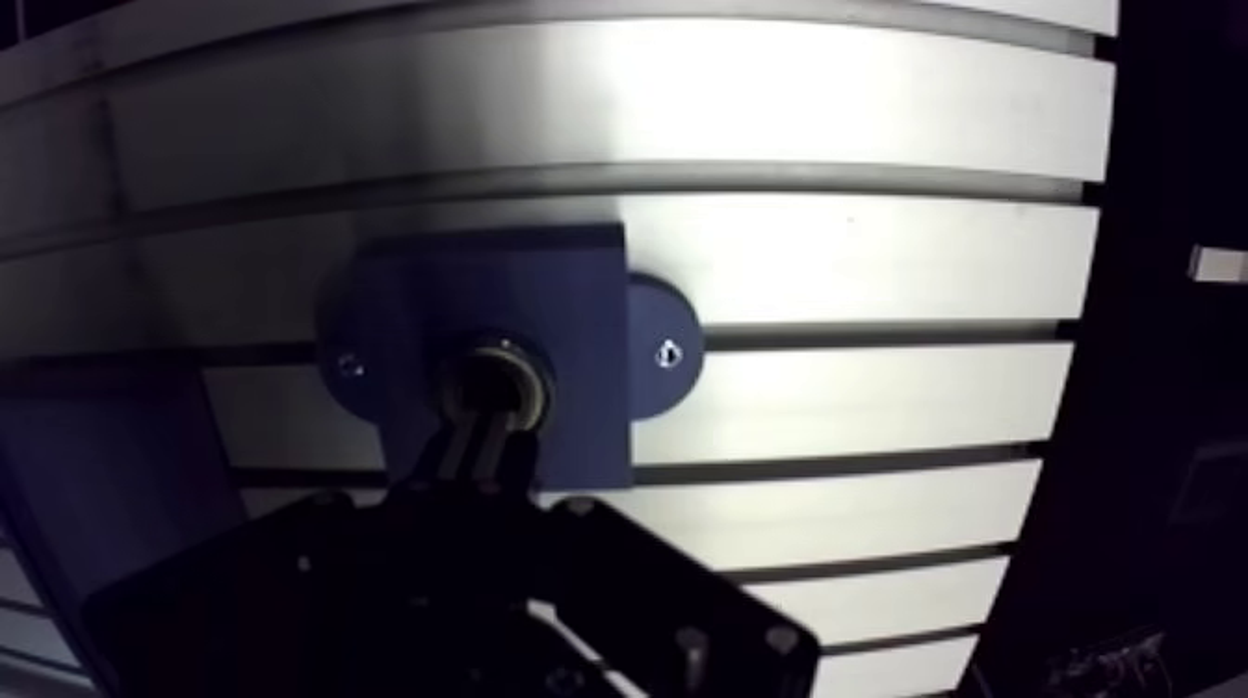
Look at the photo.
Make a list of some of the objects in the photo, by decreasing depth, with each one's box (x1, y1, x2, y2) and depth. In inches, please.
1. dark blue panel: [0, 368, 245, 670], 9.1 in
2. blue mounting block: [318, 225, 704, 490], 7.5 in
3. metal ring: [440, 338, 552, 433], 7.3 in

